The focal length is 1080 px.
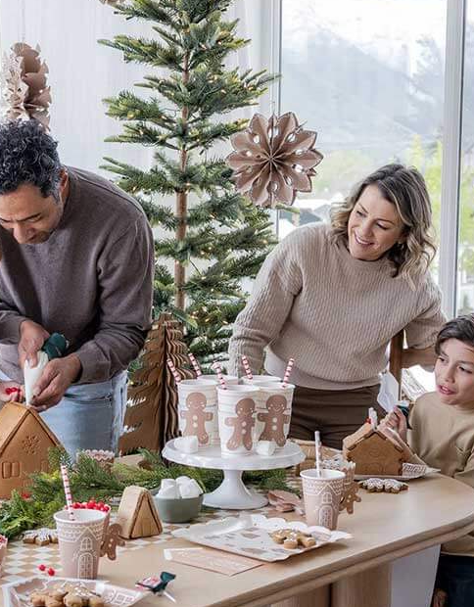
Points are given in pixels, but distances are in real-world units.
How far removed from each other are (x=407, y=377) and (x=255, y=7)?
170 centimetres

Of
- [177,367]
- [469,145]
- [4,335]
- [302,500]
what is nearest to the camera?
[302,500]

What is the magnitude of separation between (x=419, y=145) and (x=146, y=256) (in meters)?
1.54

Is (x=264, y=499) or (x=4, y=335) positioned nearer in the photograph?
(x=264, y=499)

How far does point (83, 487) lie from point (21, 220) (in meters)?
0.60

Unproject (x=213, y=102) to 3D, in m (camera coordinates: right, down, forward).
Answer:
(-0.08, -0.62, 3.39)

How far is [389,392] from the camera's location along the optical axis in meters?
2.75

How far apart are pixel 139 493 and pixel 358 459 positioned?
0.61 metres

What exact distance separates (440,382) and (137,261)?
0.80 meters

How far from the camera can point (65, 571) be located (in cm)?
168

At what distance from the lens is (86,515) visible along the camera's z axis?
170cm

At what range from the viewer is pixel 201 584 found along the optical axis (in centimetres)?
168

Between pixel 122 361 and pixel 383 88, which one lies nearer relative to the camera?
pixel 122 361

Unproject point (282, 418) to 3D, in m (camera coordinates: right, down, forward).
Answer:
(0.09, 0.23, 2.12)

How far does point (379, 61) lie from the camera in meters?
4.03

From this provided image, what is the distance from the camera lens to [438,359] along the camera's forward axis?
267 cm

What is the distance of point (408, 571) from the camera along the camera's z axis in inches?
100

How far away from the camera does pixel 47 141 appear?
91.4 inches

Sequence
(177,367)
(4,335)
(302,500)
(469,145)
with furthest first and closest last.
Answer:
(469,145) → (177,367) → (4,335) → (302,500)

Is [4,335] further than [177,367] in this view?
No

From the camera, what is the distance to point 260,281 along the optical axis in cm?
295

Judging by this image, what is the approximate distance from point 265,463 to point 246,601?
0.43m

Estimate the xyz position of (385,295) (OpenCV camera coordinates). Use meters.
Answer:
(0.40, -0.02, 2.93)
